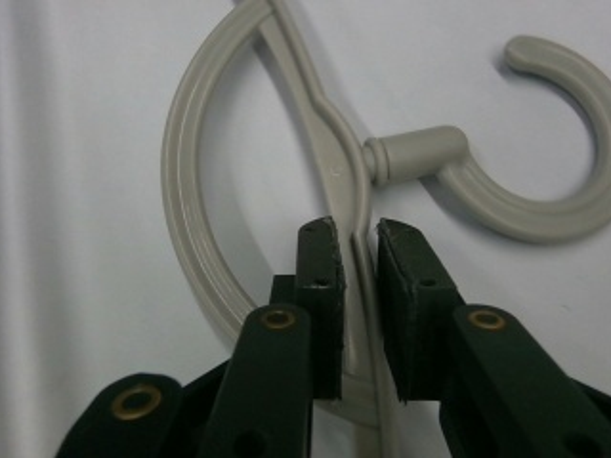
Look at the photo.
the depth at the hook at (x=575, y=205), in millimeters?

Looks like 113 mm.

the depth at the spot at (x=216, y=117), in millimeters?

Looks like 126 mm.

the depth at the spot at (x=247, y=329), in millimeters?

Looks like 63 mm.

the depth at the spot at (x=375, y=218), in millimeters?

Looks like 100 mm.

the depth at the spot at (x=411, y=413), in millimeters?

Looks like 88 mm.

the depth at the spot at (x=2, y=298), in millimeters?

Looks like 113 mm.

